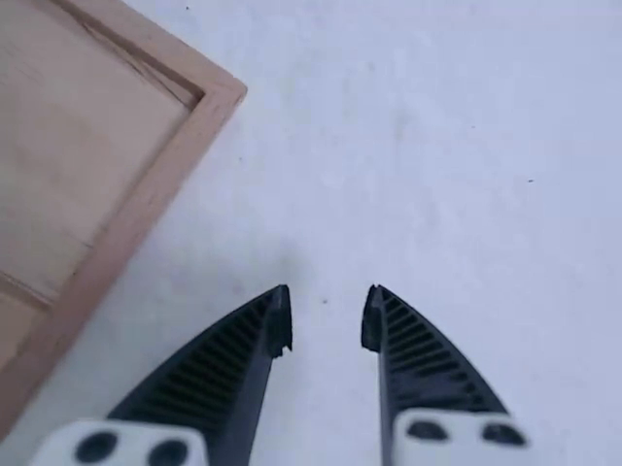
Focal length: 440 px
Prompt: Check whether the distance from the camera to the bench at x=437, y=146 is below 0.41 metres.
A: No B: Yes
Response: B

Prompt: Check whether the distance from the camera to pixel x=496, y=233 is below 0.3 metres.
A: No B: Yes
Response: B

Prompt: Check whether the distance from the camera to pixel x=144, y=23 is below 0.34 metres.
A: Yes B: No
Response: A

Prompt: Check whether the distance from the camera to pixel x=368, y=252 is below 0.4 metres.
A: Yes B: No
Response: A

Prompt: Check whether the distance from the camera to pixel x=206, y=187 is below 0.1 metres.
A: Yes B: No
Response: B

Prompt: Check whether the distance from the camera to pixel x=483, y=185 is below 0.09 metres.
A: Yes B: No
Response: B

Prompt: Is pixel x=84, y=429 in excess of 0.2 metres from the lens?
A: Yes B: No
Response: B

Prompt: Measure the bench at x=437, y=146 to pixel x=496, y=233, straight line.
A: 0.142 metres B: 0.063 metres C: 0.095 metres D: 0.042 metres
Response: D

